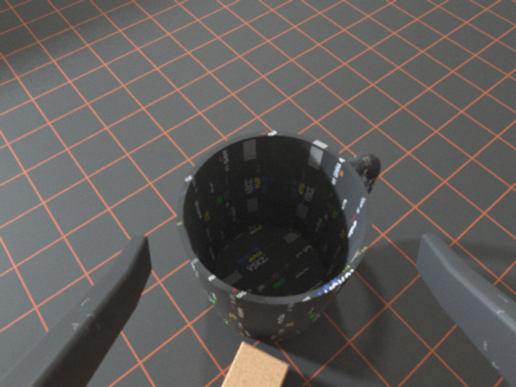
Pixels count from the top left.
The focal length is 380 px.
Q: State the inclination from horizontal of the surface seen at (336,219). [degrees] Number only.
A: 88
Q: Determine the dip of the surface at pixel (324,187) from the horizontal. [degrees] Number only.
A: 89
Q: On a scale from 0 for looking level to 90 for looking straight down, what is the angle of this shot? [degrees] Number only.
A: 59
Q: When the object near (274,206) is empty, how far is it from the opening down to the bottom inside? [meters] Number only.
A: 0.090
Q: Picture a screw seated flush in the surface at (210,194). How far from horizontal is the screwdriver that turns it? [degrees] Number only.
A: 1
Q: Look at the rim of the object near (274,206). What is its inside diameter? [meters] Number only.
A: 0.074
